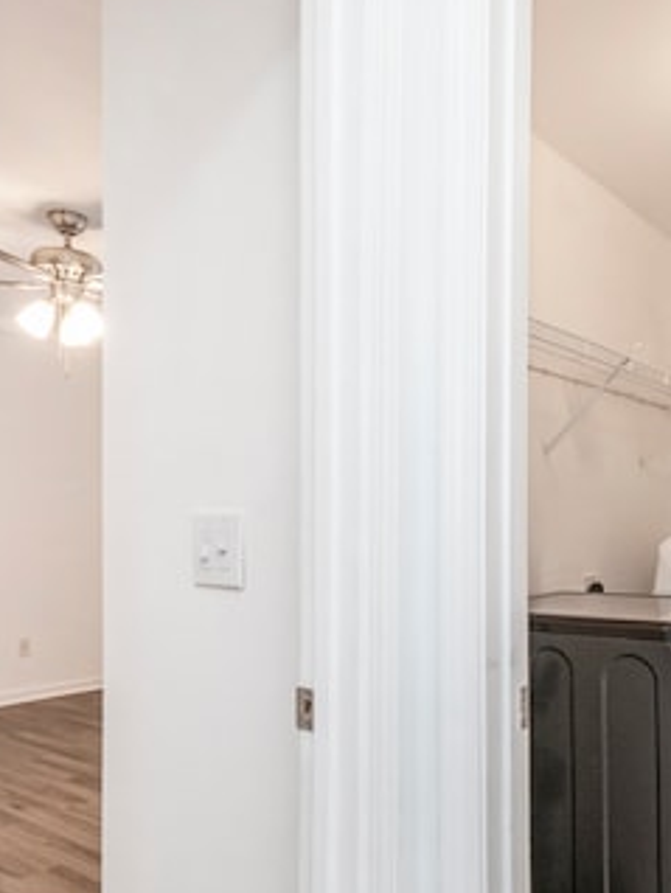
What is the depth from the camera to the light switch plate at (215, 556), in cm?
123.4
